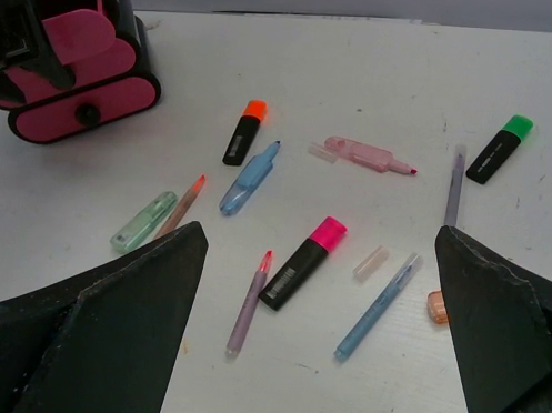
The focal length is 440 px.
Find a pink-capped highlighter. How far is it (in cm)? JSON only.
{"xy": [368, 155], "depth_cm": 49.9}
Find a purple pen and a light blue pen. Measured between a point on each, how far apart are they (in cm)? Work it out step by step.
Purple pen: at (247, 311), depth ≈ 39.5 cm
Light blue pen: at (412, 263), depth ≈ 41.0 cm
Offset in the image plane ≈ 15.8 cm
Depth offset = 41.0 - 39.5 = 1.5 cm
Distance = √(offset in the image plane² + depth offset²) = √(15.8² + 1.5²) = 15.9 cm
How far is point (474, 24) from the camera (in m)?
0.699
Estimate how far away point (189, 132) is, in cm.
57.8
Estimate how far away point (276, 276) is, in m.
0.408
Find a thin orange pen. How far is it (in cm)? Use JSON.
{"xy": [190, 194], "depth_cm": 49.8}
